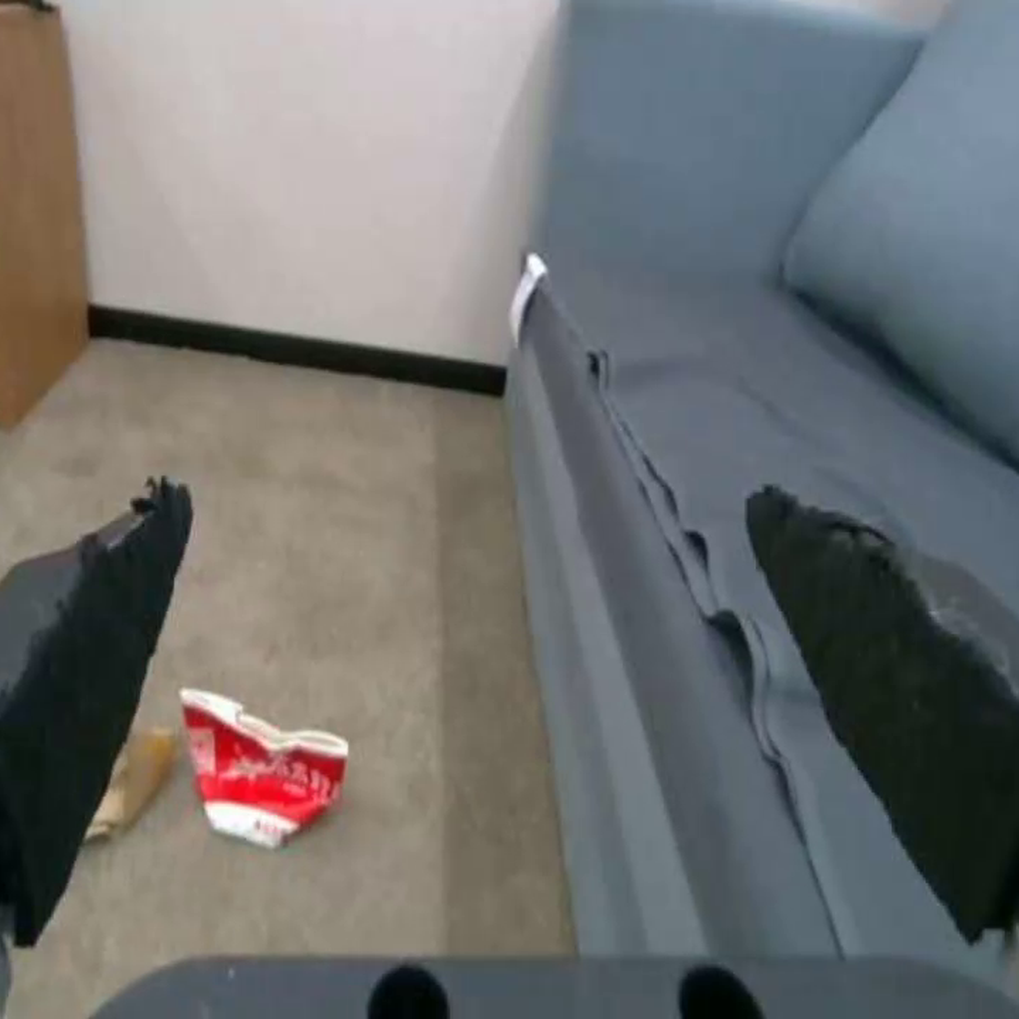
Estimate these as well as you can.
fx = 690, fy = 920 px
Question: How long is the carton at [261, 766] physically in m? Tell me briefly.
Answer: It's 0.146m long.

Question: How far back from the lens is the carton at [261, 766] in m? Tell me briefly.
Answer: Around 0.668m.

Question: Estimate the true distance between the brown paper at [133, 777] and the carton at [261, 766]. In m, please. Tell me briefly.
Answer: roughly 0.120m

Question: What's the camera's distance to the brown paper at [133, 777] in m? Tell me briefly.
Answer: Roughly 0.657m.

